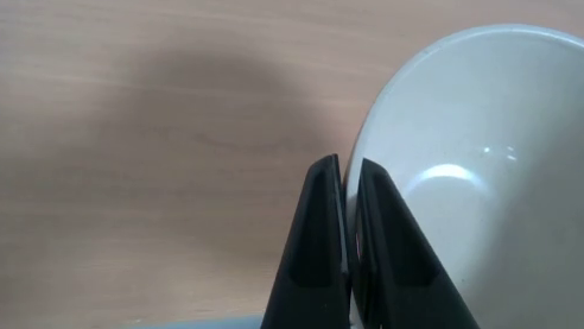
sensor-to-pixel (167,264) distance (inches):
7.6
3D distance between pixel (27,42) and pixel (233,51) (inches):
4.5
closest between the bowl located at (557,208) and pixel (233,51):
bowl located at (557,208)
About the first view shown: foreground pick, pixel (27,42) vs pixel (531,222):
pixel (531,222)
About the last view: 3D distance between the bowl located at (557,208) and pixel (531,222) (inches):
0.5
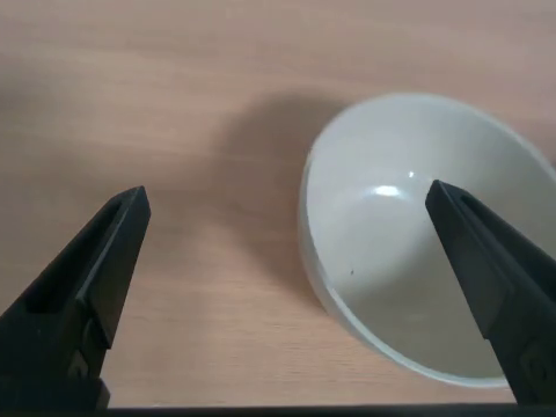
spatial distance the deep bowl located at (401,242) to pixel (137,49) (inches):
7.9
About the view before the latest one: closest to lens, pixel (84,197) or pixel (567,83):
pixel (567,83)
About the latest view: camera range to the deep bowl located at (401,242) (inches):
8.5
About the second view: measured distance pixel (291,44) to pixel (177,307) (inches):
7.9
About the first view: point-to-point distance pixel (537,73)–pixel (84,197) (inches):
8.1
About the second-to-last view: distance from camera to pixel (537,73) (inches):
5.7
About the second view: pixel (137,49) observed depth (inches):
9.4
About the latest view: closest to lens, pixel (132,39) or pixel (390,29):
pixel (132,39)
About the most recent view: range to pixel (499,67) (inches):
13.0
